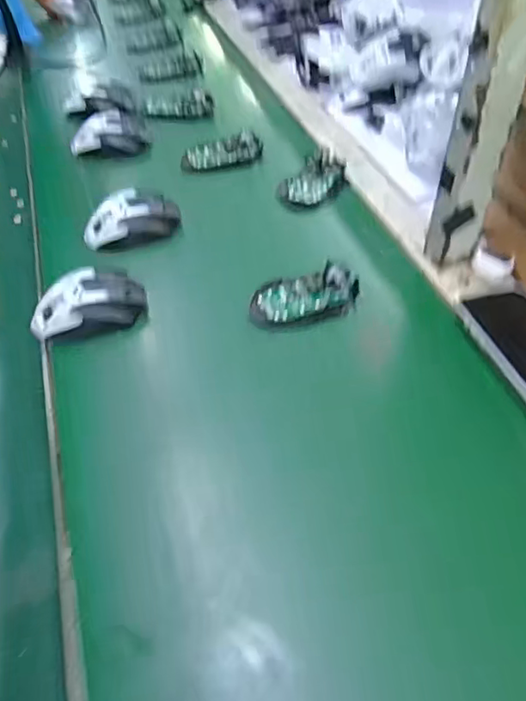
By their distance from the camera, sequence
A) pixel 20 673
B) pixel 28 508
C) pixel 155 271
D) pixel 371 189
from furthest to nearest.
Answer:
1. pixel 371 189
2. pixel 155 271
3. pixel 28 508
4. pixel 20 673

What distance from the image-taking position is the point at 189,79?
3.442ft

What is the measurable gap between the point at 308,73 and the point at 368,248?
46.5 cm

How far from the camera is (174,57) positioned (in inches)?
42.44

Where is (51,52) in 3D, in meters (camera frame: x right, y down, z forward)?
(-0.422, -0.587, 1.173)

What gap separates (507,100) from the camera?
51.6cm

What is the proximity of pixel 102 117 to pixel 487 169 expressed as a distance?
0.546 meters

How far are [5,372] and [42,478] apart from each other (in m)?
0.127

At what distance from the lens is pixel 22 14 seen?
1.137 metres

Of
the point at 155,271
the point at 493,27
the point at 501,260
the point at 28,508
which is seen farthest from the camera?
the point at 155,271

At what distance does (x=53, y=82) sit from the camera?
1.061 m

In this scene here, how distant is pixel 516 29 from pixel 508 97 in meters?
0.053

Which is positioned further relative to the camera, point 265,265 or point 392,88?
point 392,88

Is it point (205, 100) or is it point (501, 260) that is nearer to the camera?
point (501, 260)

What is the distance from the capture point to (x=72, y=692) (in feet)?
1.126

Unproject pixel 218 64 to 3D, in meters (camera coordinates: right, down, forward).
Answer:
(-0.083, -0.514, 1.082)

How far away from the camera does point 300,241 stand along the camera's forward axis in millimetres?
702

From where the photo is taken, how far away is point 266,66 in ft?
3.591

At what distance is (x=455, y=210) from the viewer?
1.918 feet

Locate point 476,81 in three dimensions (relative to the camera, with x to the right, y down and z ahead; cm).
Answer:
(17.9, -22.6, 51.5)

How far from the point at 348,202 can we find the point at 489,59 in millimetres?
259

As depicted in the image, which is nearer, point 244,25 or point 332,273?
point 332,273

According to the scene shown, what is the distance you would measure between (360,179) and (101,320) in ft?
1.326
